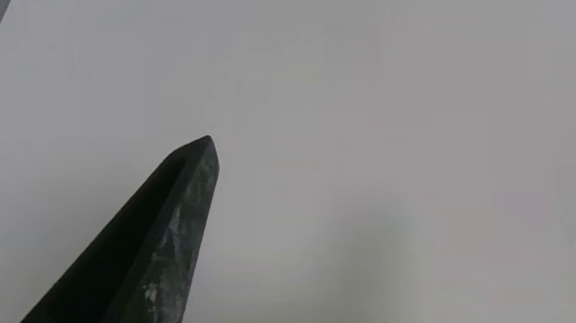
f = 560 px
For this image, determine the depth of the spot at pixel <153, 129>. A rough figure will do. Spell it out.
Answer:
Two hundred eighty-three millimetres.
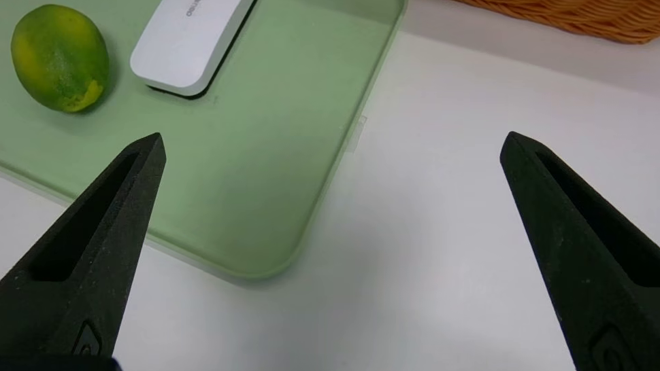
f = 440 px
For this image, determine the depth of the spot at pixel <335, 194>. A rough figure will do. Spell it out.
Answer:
Two hundred ninety-nine millimetres.
